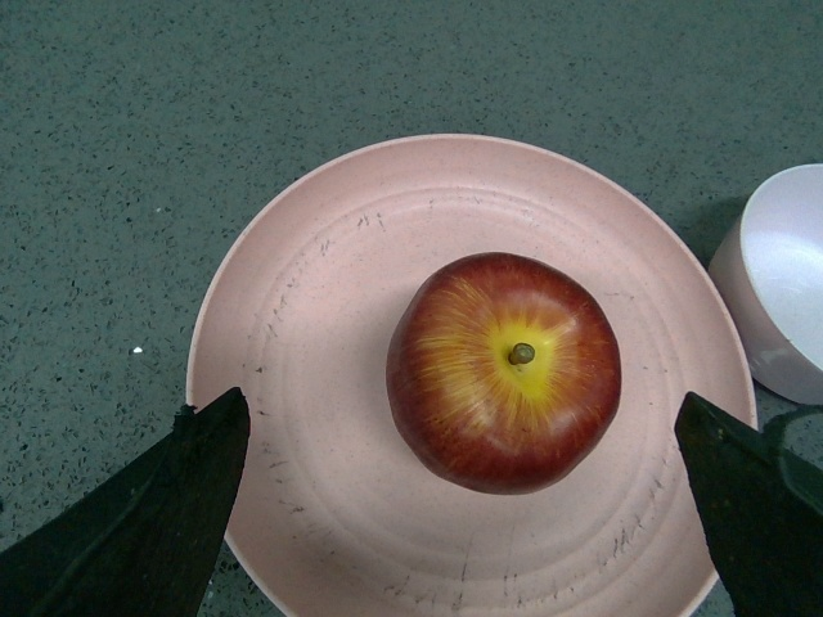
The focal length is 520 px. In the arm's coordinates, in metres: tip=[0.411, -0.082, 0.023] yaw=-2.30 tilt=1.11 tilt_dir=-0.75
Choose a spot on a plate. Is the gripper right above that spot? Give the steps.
Plate: pixel (343, 527)
Going straight down, the gripper lands at: (419, 525)
Error right in the picture ≈ -0.028 m
Error up in the picture ≈ -0.001 m
Picture right, in the arm's axes = (cos(yaw), sin(yaw)) = (cos(-2.30), sin(-2.30)) = (-0.666, -0.746)
Picture up, in the arm's axes = (-sin(yaw), cos(yaw)) = (0.746, -0.666)
Move = error right * picture right + error up * picture up = -0.028 * (-0.666, -0.746) + (-0.001) * (0.746, -0.666) = (0.018, 0.022) m
Goal = tip + move = (0.411, -0.082) + (0.018, 0.022) = (0.429, -0.060) m
Distance to move = sqrt(0.018^2 + 0.022^2) = 0.028 m
Lined up (within 0.02 m)? 0.028 >= 0.02, so no
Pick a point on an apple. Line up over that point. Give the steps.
Apple: pixel (504, 359)
Going straight down, the gripper lands at: (419, 525)
Error right in the picture ≈ 0.019 m
Error up in the picture ≈ 0.032 m
Picture right, in the arm's axes = (cos(yaw), sin(yaw)) = (cos(-2.30), sin(-2.30)) = (-0.666, -0.746)
Picture up, in the arm's axes = (-sin(yaw), cos(yaw)) = (0.746, -0.666)
Move = error right * picture right + error up * picture up = 0.019 * (-0.666, -0.746) + 0.032 * (0.746, -0.666) = (0.011, -0.035) m
Goal = tip + move = (0.411, -0.082) + (0.011, -0.035) = (0.422, -0.117) m
Distance to move = sqrt(0.011^2 + (-0.035)^2) = 0.037 m
Lined up to begin with (within 0.02 m)? 0.037 >= 0.02, so no
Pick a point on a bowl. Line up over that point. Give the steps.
Bowl: pixel (767, 264)
Going straight down, the gripper lands at: (419, 525)
Error right in the picture ≈ 0.177 m
Error up in the picture ≈ 0.127 m
Picture right, in the arm's axes = (cos(yaw), sin(yaw)) = (cos(-2.30), sin(-2.30)) = (-0.666, -0.746)
Picture up, in the arm's axes = (-sin(yaw), cos(yaw)) = (0.746, -0.666)
Move = error right * picture right + error up * picture up = 0.177 * (-0.666, -0.746) + 0.127 * (0.746, -0.666) = (-0.023, -0.217) m
Goal = tip + move = (0.411, -0.082) + (-0.023, -0.217) = (0.388, -0.299) m
Distance to move = sqrt((-0.023)^2 + (-0.217)^2) = 0.218 m
Lined up to begin with (within 0.02 m)? 0.218 >= 0.02, so no
